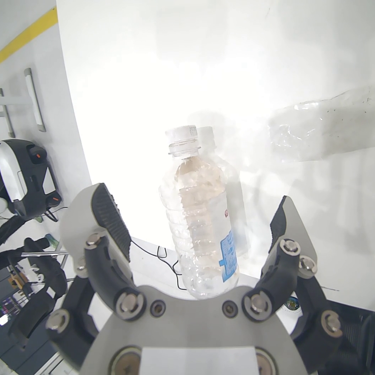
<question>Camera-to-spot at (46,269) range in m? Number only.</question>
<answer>1.21</answer>
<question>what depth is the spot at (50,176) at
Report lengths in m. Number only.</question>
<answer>1.54</answer>
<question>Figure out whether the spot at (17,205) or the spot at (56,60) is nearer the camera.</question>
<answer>spot at (56,60)</answer>
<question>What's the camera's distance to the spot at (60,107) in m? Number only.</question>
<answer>1.21</answer>
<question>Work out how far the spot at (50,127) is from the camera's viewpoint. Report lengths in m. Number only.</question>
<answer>1.34</answer>
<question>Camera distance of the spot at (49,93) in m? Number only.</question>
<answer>1.21</answer>
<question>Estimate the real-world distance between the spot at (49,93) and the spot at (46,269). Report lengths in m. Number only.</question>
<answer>1.28</answer>
